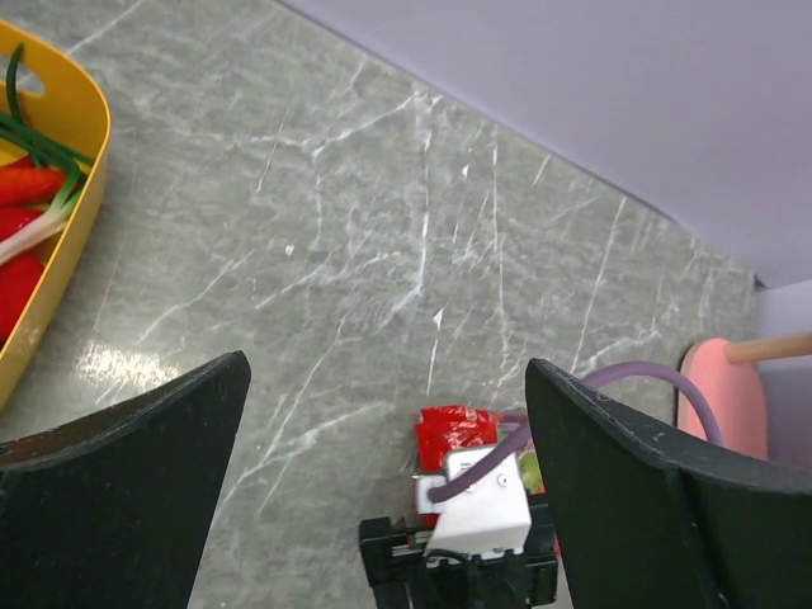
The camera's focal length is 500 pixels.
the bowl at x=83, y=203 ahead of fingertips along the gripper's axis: 17.8 cm
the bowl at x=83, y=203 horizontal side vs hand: left
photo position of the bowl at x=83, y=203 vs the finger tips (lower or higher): higher
